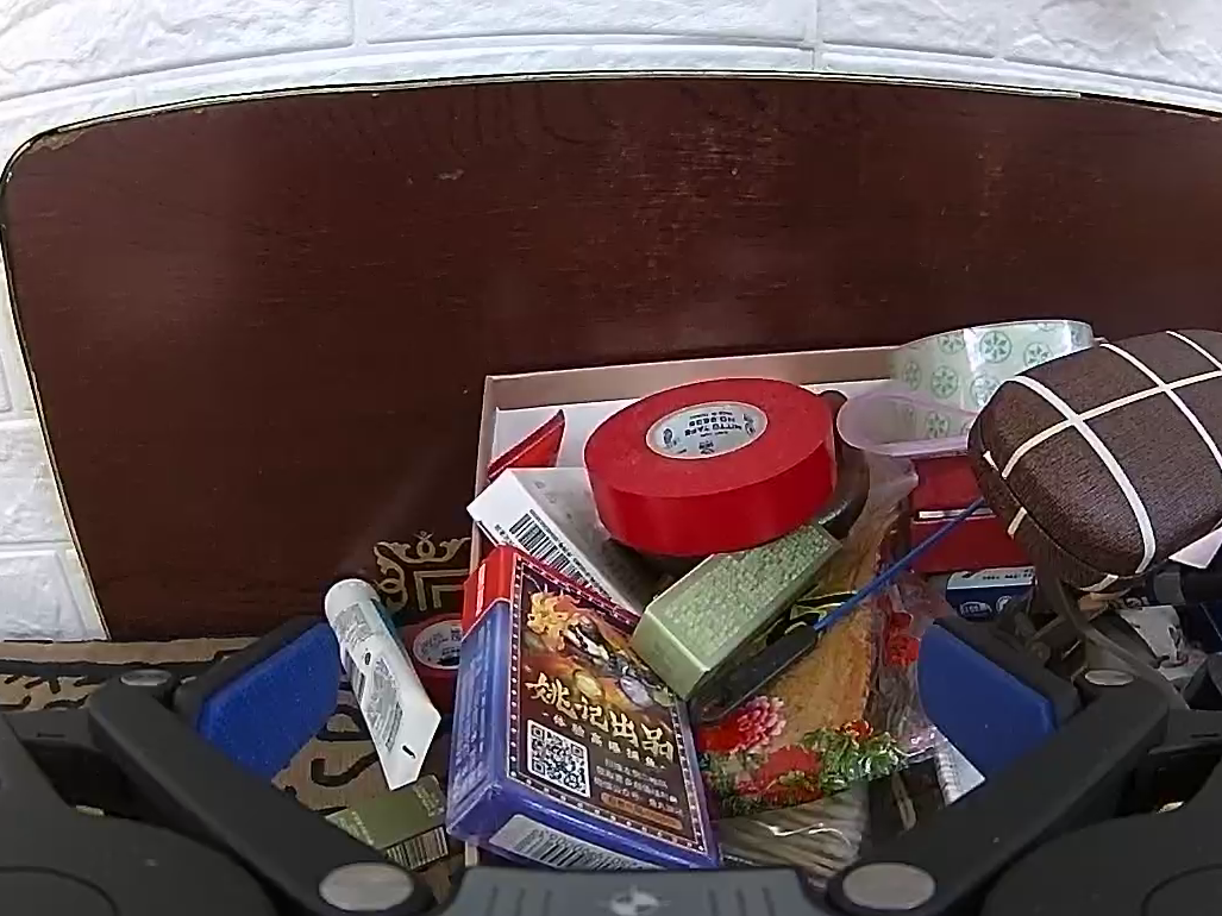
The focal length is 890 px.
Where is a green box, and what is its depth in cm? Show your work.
Position in the image: (743, 607)
Opposite edges: (706, 559), (764, 630)
Size in the image = √((764 − 706)² + (630 − 559)²) = 92 px
Actual size ≈ 2.4 cm
Depth = focal length × actual size ÷ size in the image = 890 × 2.4 ÷ 92 = 23.2 cm
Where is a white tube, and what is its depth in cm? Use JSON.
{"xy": [380, 678], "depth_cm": 33.0}
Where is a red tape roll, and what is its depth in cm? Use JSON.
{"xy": [707, 464], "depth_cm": 23.6}
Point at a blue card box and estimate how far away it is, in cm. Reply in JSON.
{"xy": [576, 732], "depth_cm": 18.6}
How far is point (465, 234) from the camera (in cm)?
34.9
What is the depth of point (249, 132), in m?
0.32
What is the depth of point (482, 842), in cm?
16.1
